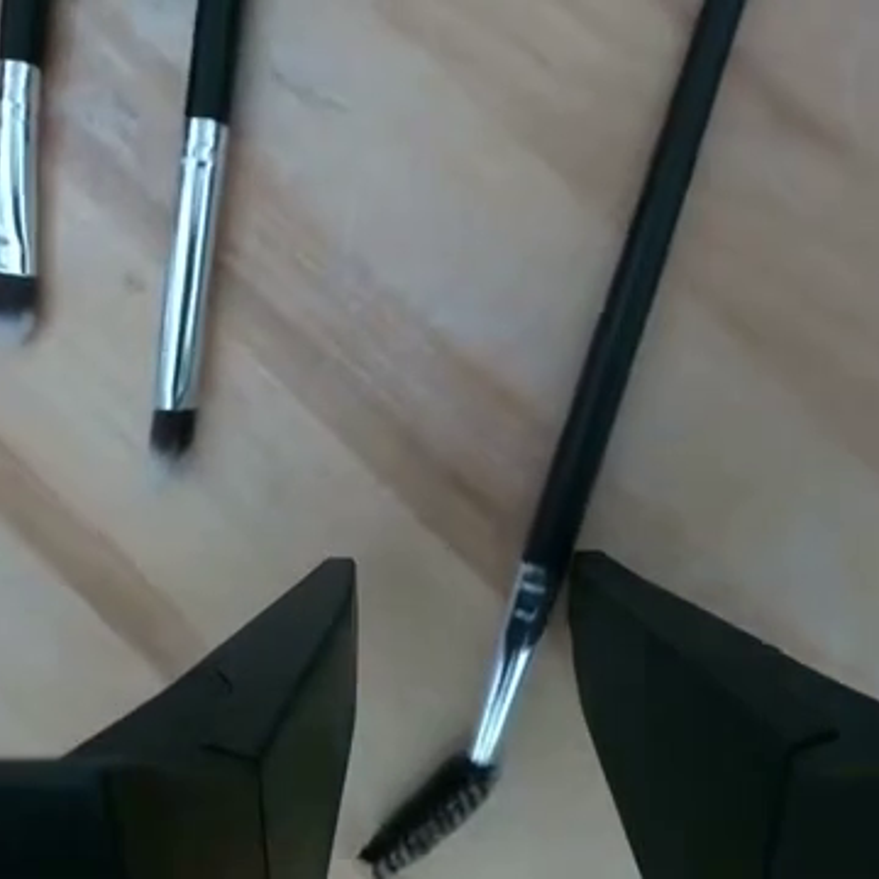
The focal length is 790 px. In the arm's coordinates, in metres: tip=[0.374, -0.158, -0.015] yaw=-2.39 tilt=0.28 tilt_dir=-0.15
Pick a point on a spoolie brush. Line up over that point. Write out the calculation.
Spoolie brush: pixel (455, 792)
Going straight down, the gripper lands at: (450, 585)
Gap right in the picture ~ 0.002 m
Gap up in the picture ~ -0.028 m
Picture right, in the arm's axes = (cos(yaw), sin(yaw)) = (cos(-2.39), sin(-2.39)) = (-0.731, -0.683)
Picture up, in the arm's axes = (-sin(yaw), cos(yaw)) = (0.683, -0.731)
Move = gap right * picture right + gap up * picture up = 0.002 * (-0.731, -0.683) + (-0.028) * (0.683, -0.731) = (-0.021, 0.019) m
Goal = tip + move = (0.374, -0.158) + (-0.021, 0.019) = (0.353, -0.139) m
Length of the move = sqrt((-0.021)**2 + 0.019**2) = 0.028 m
Lined up to begin with (within 0.02 m)? 0.028 >= 0.02, so no
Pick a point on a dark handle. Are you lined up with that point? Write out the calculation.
Dark handle: pixel (645, 252)
Going straight down, the gripper lands at: (450, 585)
Gap right in the picture ~ 0.023 m
Gap up in the picture ~ 0.044 m
Picture right, in the arm's axes = (cos(yaw), sin(yaw)) = (cos(-2.39), sin(-2.39)) = (-0.731, -0.683)
Picture up, in the arm's axes = (-sin(yaw), cos(yaw)) = (0.683, -0.731)
Move = gap right * picture right + gap up * picture up = 0.023 * (-0.731, -0.683) + 0.044 * (0.683, -0.731) = (0.013, -0.048) m
Goal = tip + move = (0.374, -0.158) + (0.013, -0.048) = (0.387, -0.206) m
Length of the move = sqrt(0.013**2 + (-0.048)**2) = 0.050 m
Lined up (within 0.02 m)? 0.050 >= 0.02, so no
